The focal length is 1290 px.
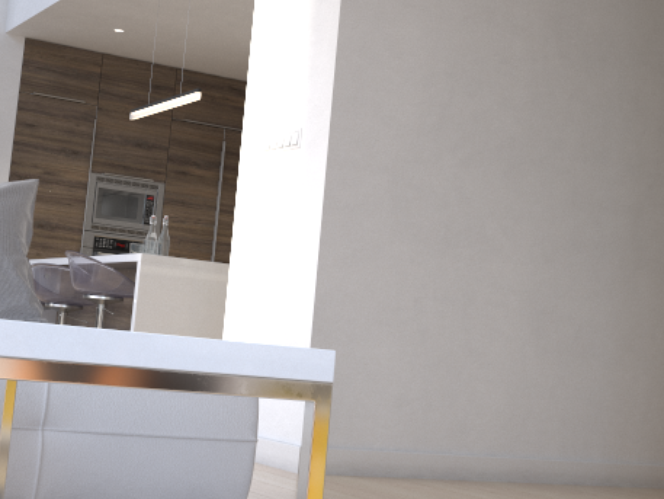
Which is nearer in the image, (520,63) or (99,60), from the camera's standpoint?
(520,63)

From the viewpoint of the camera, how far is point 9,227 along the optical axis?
338cm

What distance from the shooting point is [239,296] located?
535 cm

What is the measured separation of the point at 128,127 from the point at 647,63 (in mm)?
4838

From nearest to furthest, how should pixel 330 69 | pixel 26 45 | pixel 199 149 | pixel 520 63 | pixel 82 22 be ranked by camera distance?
pixel 330 69
pixel 520 63
pixel 82 22
pixel 26 45
pixel 199 149

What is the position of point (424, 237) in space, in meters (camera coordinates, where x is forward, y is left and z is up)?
(5.06, -0.36, 0.05)

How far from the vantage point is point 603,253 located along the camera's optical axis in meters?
5.53

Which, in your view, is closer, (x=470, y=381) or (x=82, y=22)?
(x=470, y=381)

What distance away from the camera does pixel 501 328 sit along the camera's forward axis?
5243mm

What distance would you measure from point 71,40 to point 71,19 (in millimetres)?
618

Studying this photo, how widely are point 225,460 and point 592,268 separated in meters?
2.97

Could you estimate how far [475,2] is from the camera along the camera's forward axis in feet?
17.1

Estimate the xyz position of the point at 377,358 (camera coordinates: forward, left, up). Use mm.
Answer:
(4937, -170, -413)

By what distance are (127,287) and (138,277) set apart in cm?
16

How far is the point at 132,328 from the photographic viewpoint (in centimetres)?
632

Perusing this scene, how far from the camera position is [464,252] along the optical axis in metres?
5.16

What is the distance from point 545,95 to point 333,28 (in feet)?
3.36

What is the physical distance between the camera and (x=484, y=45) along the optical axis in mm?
5239

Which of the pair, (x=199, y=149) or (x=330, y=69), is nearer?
(x=330, y=69)

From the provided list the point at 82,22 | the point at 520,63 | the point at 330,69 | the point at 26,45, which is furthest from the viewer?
the point at 26,45

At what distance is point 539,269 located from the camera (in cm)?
535

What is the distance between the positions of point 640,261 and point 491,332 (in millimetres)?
852

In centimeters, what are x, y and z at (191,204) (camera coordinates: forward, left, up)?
(979, 108, 34)
